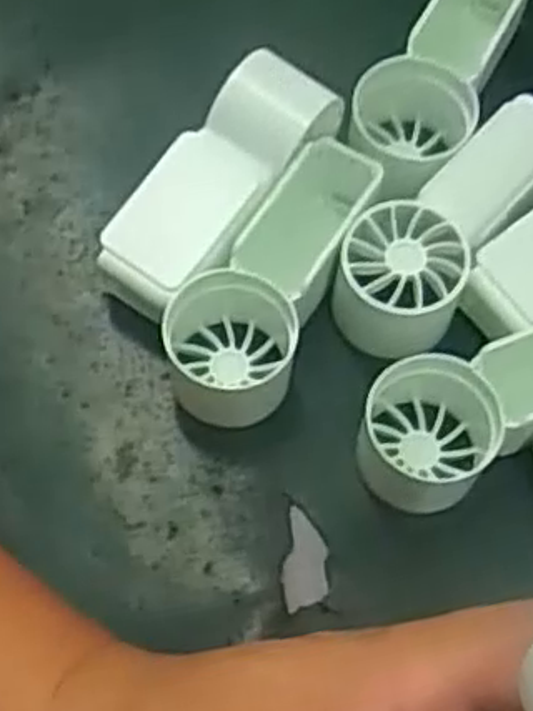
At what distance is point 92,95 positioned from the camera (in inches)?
15.39

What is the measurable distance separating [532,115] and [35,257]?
168 mm

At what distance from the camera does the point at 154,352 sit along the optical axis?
1.159 feet

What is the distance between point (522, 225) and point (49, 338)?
0.155 metres

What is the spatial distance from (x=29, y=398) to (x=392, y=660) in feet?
0.554

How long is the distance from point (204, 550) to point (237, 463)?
31 millimetres

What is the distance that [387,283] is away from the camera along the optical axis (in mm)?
331

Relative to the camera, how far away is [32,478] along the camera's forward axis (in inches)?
13.07

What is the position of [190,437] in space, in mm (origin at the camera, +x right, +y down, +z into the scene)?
(-24, 26, 341)

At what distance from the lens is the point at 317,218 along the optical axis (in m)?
0.380

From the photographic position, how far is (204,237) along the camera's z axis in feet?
1.136

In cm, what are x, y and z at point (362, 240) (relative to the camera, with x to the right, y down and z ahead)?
(2.9, -3.4, 33.8)

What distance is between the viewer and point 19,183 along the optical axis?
1.240 ft

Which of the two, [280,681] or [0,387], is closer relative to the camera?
[280,681]

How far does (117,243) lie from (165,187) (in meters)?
0.025

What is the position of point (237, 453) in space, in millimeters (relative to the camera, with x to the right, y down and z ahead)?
(-9, 31, 340)

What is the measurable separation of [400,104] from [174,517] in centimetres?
16.5

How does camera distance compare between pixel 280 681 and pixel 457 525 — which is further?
pixel 457 525

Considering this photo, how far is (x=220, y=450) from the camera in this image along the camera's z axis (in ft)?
1.115

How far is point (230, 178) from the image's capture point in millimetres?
349
